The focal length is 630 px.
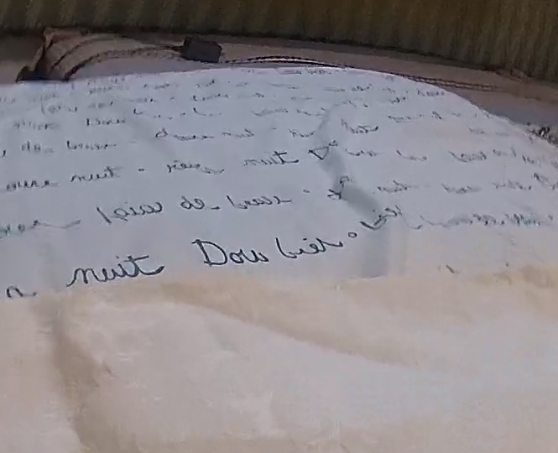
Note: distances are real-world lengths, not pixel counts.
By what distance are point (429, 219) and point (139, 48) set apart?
36.64 inches

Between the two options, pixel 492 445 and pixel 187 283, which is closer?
pixel 492 445

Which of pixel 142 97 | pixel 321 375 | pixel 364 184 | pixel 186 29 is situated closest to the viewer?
pixel 321 375

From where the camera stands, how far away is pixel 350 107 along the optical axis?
637 millimetres

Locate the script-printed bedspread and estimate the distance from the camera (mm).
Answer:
[40,185], 359 mm

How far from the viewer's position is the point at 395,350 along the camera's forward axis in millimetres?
240

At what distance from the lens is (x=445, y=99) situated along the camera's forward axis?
2.648ft

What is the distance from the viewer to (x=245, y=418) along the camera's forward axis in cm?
19.9

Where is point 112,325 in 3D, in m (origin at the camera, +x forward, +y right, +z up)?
(0.234, -0.064, -0.035)

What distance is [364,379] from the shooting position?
0.22 metres

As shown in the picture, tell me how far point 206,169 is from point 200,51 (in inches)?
31.62

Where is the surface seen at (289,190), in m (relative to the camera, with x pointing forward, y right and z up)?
(0.393, 0.006, 0.023)

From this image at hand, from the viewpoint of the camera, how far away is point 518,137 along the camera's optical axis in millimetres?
677

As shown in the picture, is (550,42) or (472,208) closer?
(472,208)

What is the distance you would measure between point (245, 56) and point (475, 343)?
1076mm

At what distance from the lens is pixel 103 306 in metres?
0.24

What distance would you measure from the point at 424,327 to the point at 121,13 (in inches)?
51.08

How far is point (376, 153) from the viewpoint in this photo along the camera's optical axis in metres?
0.49
